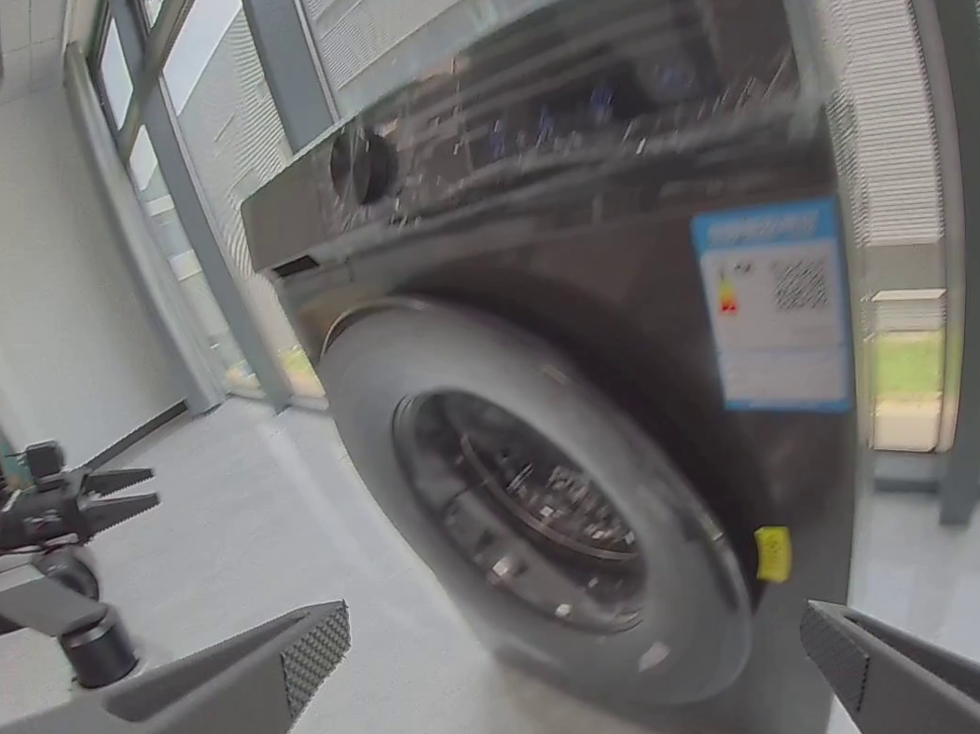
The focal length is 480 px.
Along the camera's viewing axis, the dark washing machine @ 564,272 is 11.0 inches out.
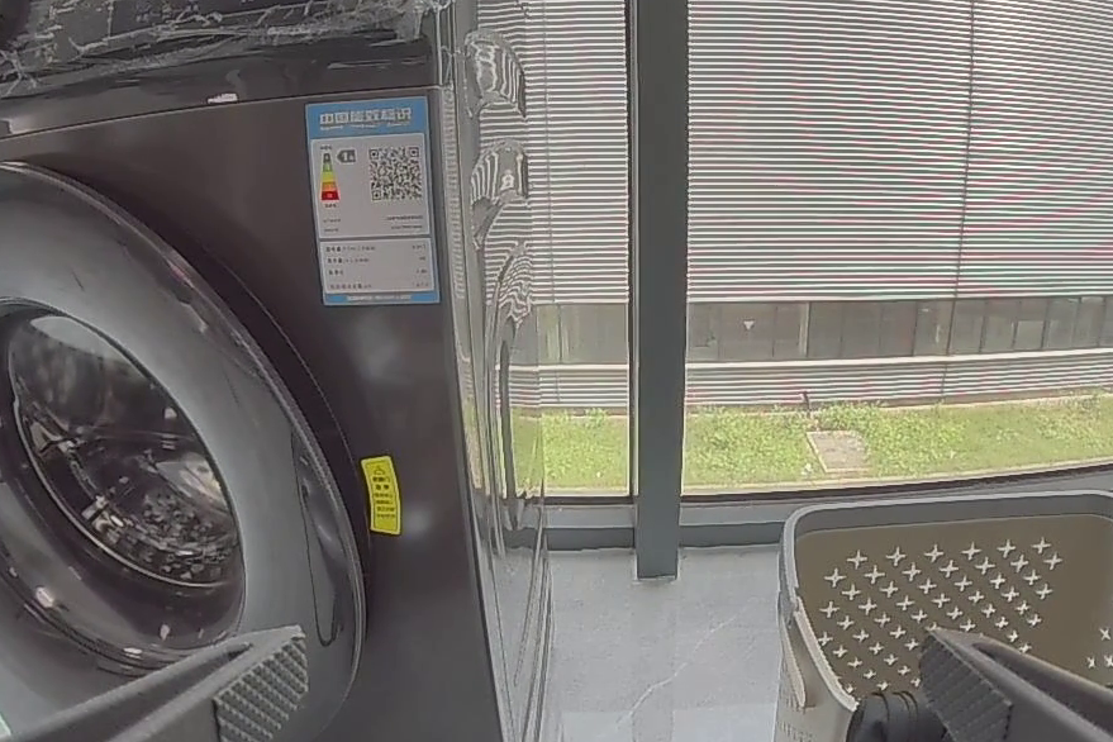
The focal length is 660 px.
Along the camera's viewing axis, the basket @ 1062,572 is 22.1 inches out.
